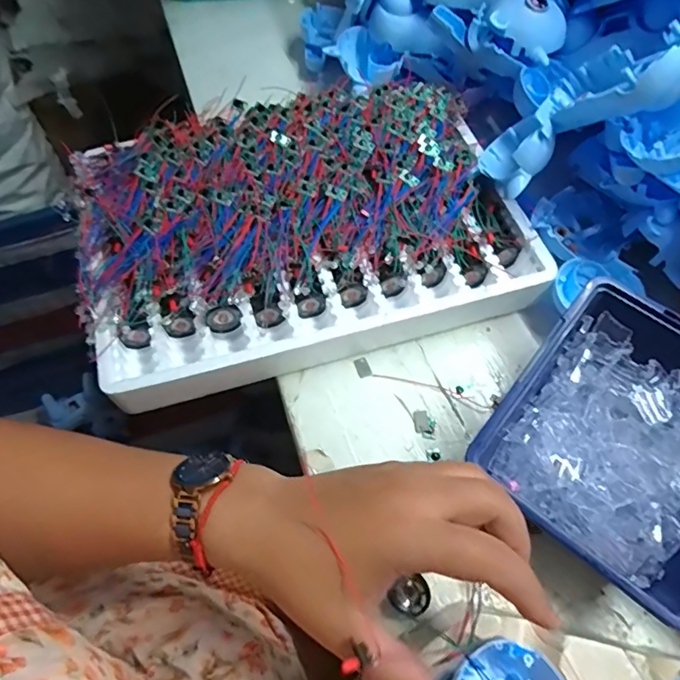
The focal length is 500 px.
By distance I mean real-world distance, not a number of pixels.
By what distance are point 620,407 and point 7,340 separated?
1.13 meters

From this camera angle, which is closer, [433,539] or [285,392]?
[433,539]

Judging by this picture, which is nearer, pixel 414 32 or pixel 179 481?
pixel 179 481

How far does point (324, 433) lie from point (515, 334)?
178 millimetres

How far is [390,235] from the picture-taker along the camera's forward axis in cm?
39.7

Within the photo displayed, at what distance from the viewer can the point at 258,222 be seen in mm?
382

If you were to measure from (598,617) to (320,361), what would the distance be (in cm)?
24.6

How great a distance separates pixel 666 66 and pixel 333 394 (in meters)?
0.30

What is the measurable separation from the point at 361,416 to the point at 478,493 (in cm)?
14.5

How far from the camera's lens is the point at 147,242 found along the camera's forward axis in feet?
1.21

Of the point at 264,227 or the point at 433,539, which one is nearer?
the point at 433,539

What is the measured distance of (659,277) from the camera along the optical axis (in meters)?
0.40

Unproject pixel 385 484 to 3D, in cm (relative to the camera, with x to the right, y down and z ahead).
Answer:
(2.2, 6.9, 23.9)

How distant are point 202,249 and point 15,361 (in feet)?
3.08

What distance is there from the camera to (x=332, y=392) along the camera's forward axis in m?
0.38

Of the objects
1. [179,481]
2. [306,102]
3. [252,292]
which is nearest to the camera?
[179,481]

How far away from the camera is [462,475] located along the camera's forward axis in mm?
241

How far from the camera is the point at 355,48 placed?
513 mm

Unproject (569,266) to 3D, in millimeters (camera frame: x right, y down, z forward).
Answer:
(183, -59, 398)

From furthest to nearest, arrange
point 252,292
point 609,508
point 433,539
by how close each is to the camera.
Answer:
point 252,292 → point 609,508 → point 433,539

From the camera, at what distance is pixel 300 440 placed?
360 mm

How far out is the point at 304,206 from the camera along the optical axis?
396 millimetres

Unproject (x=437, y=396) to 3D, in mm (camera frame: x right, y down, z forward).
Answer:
(74, 43, 378)
